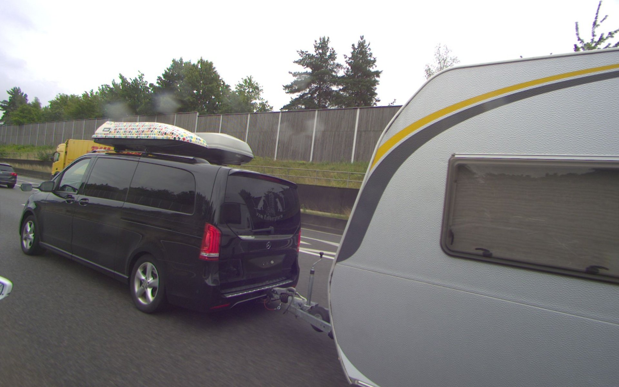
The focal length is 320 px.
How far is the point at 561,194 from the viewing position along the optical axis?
164 centimetres

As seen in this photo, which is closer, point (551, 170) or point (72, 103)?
point (551, 170)

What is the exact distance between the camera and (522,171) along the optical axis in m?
1.74

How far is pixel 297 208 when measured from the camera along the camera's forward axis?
2.75 meters

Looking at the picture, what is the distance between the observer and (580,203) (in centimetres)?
160

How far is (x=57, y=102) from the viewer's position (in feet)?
198

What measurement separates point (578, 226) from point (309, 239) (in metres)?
1.78

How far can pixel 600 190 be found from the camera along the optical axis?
1.55 meters

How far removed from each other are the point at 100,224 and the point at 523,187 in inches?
187

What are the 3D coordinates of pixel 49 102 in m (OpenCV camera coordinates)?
(-49.45, -18.06, 60.10)

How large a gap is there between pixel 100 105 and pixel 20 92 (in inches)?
1887

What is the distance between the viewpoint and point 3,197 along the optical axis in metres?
14.0

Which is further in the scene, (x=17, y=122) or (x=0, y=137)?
(x=0, y=137)

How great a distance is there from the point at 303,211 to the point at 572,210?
5.97 ft

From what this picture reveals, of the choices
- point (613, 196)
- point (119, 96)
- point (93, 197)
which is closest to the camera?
point (613, 196)

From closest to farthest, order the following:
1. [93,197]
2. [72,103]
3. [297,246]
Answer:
[297,246], [93,197], [72,103]

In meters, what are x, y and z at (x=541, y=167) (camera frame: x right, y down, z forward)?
(1.23, -0.18, 1.70)

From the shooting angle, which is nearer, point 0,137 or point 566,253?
point 566,253

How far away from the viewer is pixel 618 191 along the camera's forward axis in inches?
60.9

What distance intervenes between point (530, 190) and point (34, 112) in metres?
94.4

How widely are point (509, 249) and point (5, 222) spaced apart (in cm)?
1077

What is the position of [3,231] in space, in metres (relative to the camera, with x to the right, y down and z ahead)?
(-6.65, 0.62, 6.88)

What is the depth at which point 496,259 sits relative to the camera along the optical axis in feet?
5.74
